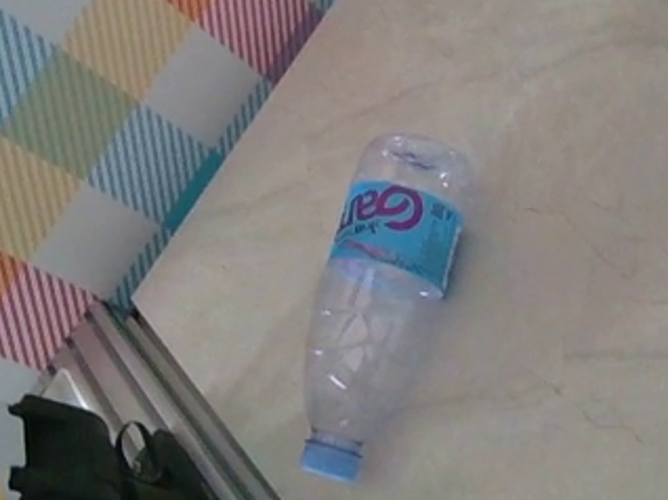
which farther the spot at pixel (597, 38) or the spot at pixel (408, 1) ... The spot at pixel (408, 1).
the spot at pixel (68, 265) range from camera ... 776mm.
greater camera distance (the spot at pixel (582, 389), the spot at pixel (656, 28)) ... The spot at pixel (656, 28).
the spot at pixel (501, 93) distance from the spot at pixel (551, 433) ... 235mm.
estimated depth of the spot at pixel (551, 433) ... 410mm.
